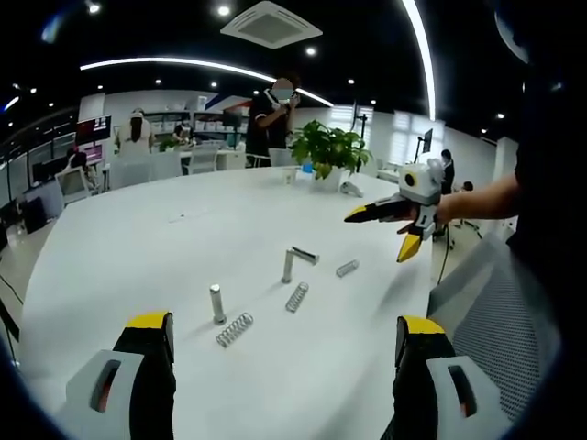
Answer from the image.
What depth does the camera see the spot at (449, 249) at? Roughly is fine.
Estimated at 2.21 m.
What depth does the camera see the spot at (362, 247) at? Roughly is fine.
Estimated at 0.42 m.
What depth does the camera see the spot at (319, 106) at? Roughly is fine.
Estimated at 4.85 m.
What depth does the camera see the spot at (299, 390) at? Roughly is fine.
Estimated at 0.14 m.
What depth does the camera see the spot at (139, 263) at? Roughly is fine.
Estimated at 0.27 m.
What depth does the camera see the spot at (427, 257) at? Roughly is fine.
Estimated at 0.41 m.
